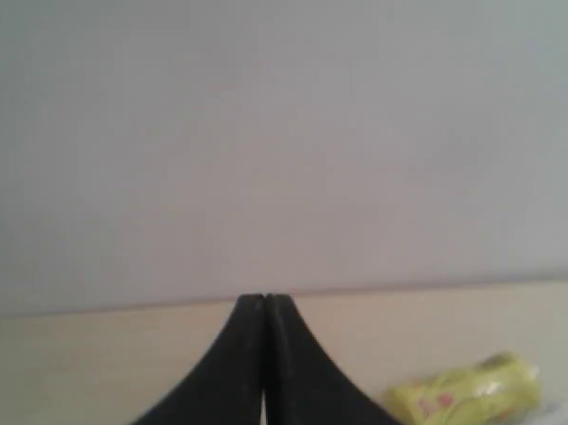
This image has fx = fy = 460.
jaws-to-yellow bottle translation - 17.9 cm to the right, 27.5 cm down, 26.3 cm forward.
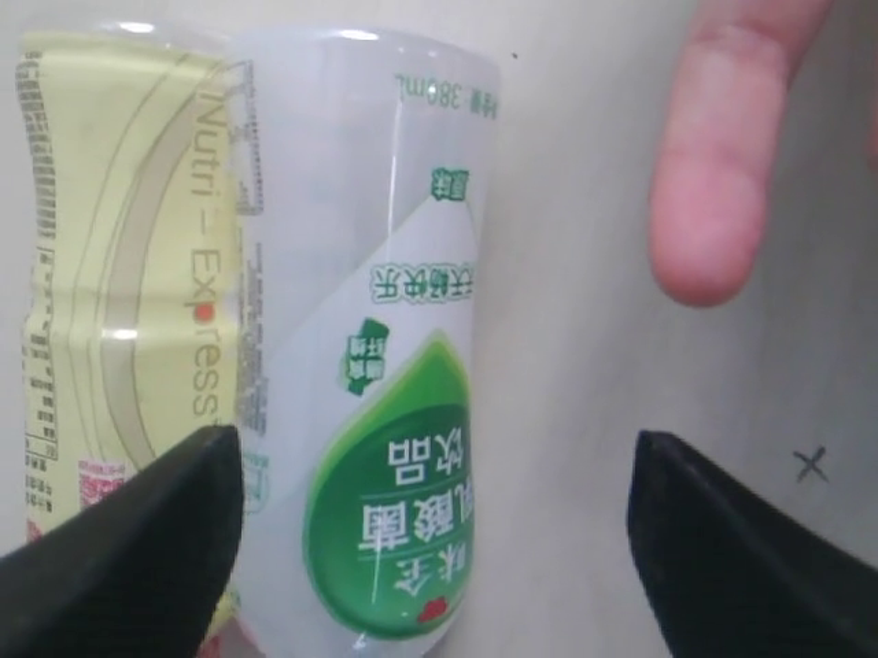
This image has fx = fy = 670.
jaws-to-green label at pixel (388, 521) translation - 1.2 cm to the left, 2.4 cm down, 1.9 cm forward.
